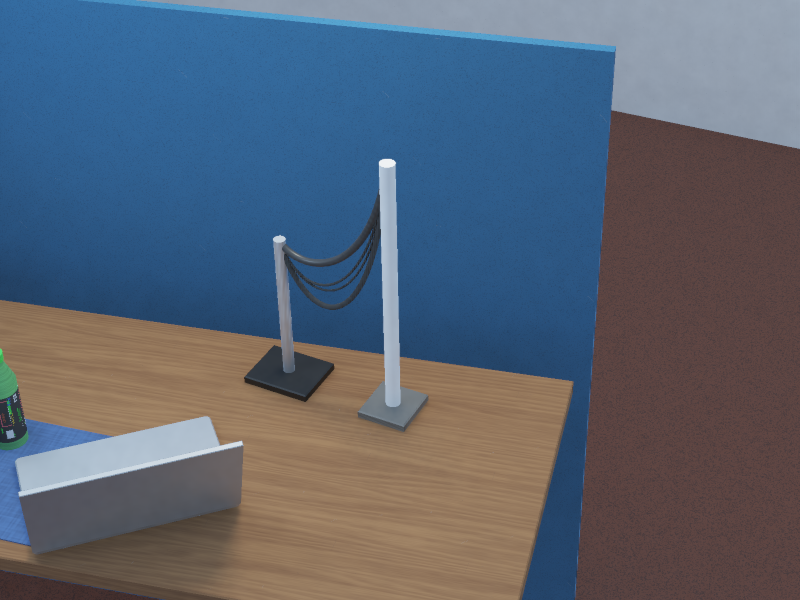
In terms of distance from the camera, does the spot at pixel (424,416) exceed the laptop at (127,487)?
a) No b) Yes
=> b
Would you say the spot at pixel (612,494) is behind the spot at pixel (124,70), depth-wise, from the camera's view?
a) Yes b) No
=> a
distance from camera to the spot at pixel (761,55)?
a) 2.31m b) 4.70m c) 9.55m
=> b
distance camera the spot at pixel (86,426)
a) 0.90m b) 1.47m c) 2.39m
=> c
